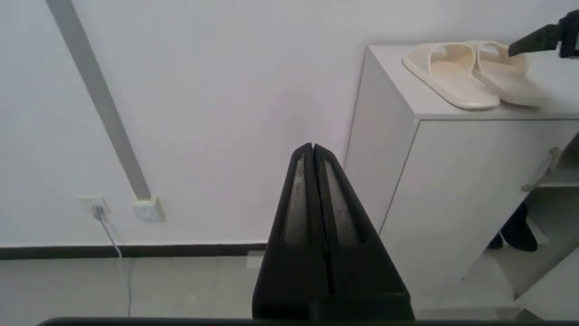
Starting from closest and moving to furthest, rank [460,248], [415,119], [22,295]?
[415,119]
[460,248]
[22,295]

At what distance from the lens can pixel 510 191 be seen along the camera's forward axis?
0.473 metres

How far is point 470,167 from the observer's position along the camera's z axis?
1.397 ft

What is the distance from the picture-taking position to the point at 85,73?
0.575 metres

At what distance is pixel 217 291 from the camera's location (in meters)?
0.942

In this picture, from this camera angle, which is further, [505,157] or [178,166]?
[178,166]

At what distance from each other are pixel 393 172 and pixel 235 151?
41.0 cm

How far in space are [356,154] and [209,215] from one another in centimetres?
48.4

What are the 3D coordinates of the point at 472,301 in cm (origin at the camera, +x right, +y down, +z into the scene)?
(50.8, 37.1, 81.6)

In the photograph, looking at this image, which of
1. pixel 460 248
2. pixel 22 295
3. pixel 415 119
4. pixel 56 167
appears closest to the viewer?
pixel 415 119

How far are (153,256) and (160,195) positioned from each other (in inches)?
12.19

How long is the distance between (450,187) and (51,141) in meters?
0.849

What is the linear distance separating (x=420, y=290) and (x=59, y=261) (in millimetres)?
1128

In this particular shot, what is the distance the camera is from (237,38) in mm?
560

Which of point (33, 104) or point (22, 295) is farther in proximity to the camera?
point (22, 295)

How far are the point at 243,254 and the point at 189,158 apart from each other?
0.438 metres

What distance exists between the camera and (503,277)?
2.816 ft

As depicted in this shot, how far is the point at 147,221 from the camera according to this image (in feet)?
2.930

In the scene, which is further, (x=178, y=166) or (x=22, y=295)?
(x=22, y=295)

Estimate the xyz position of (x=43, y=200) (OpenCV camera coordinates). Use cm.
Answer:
(-68.7, 9.4, 82.7)

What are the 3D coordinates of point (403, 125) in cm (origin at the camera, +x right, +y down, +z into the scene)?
(15.8, -5.7, 40.9)

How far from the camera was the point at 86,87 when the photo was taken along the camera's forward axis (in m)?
0.588

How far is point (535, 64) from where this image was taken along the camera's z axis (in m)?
0.492
